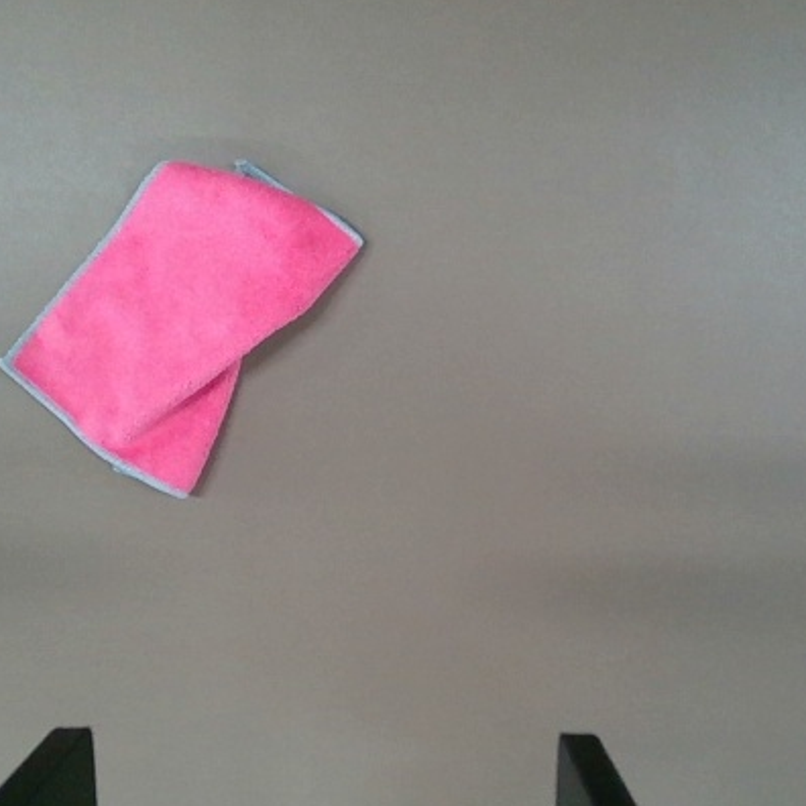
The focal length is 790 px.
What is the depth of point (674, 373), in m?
0.548
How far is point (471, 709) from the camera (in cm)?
61.2
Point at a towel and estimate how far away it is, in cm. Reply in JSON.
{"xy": [214, 257], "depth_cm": 53.2}
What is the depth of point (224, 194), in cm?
52.1
